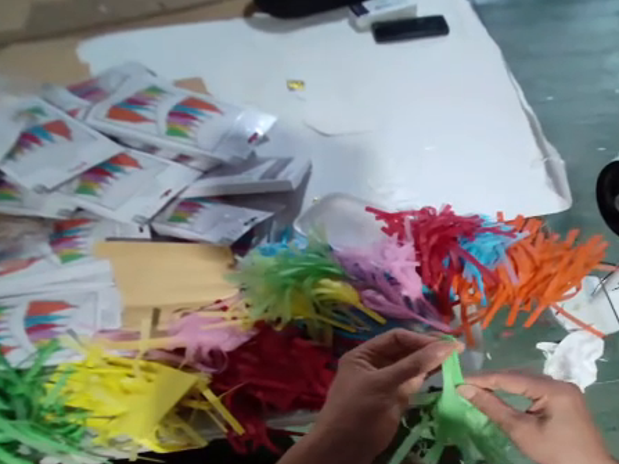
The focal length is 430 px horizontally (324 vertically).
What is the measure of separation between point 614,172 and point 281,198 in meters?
0.65

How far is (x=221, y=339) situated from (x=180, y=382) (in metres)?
0.09

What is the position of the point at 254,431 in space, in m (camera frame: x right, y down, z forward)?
(-0.086, 0.354, 0.561)

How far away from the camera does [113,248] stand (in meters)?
0.72

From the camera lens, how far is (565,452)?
0.23 m

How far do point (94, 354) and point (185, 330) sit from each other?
14.6 centimetres

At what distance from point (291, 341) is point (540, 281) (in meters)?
0.39

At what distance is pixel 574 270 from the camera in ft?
1.96

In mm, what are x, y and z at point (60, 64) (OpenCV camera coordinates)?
(-478, -411, 1232)

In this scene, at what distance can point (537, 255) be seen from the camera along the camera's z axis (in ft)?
2.06

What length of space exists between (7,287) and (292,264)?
1.504ft

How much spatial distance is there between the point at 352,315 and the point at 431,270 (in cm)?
14.5

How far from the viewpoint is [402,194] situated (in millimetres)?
801

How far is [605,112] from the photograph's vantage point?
1929 mm

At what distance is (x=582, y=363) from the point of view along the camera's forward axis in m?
0.49

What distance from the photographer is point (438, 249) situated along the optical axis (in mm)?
624

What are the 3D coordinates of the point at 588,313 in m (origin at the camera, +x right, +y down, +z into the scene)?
(0.900, 0.311, 1.245)

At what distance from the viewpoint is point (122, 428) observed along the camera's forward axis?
615mm
